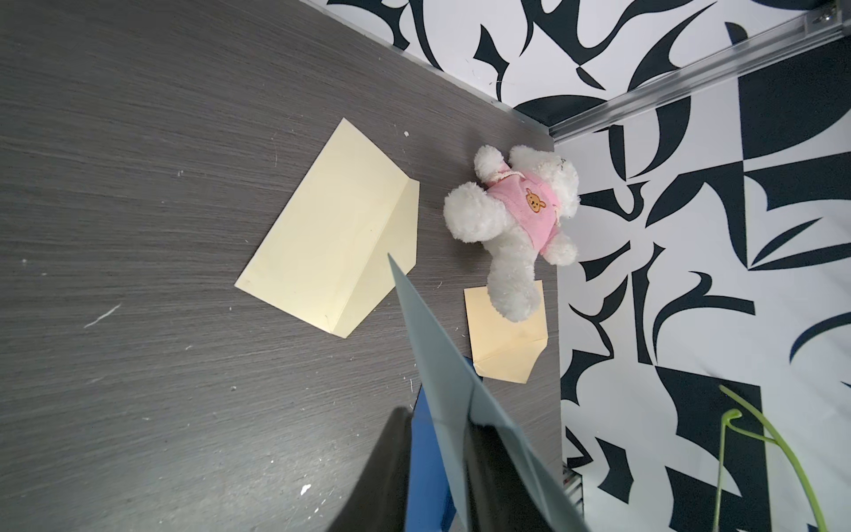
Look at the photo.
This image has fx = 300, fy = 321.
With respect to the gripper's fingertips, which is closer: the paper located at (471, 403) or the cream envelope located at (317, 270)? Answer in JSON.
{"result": "paper"}

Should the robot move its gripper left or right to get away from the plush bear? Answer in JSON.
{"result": "left"}

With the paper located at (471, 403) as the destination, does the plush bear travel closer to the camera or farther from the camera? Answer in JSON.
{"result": "closer"}

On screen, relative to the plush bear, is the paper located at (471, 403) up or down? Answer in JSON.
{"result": "down"}

